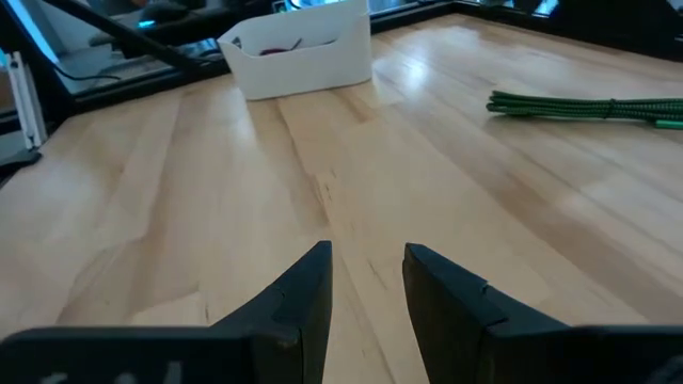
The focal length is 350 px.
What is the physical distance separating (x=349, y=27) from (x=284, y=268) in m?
0.305

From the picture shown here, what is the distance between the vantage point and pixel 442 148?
29.7 centimetres

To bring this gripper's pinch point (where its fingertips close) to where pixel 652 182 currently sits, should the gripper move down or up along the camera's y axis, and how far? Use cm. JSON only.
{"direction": "up", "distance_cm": 2.6}

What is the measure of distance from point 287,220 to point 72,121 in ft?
1.652

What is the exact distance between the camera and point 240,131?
399 mm

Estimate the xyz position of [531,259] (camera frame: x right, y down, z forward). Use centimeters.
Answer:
(10.7, 3.6, 19.1)

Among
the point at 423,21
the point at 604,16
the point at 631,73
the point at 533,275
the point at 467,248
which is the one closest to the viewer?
the point at 533,275

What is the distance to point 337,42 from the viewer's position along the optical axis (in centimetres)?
40.9

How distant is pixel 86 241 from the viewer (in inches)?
10.99

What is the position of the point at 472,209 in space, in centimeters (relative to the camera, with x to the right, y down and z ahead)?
(8.9, 1.0, 23.1)

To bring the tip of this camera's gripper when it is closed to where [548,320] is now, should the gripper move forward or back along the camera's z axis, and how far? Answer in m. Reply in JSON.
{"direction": "back", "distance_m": 0.048}

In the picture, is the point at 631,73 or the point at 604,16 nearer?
the point at 631,73

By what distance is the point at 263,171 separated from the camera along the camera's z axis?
319mm

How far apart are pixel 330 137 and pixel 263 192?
0.320 ft

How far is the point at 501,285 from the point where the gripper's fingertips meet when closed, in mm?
109

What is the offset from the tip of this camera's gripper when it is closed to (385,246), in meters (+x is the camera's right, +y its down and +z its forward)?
(0.019, 0.014, 0.109)

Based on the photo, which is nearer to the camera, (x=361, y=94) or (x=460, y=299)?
(x=460, y=299)

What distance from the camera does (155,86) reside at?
1.905 feet

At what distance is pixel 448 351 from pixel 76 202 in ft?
1.265

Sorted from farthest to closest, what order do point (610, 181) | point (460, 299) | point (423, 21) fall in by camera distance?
point (423, 21) > point (610, 181) > point (460, 299)

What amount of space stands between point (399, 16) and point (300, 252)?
57.7 centimetres

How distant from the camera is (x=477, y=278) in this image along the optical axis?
79 mm

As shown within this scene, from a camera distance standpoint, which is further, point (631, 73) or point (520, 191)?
point (631, 73)

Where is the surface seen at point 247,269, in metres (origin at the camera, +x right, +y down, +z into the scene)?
(-0.060, 0.048, 0.224)

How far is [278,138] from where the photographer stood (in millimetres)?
369

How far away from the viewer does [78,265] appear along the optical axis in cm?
25.7

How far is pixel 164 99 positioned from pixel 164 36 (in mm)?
389
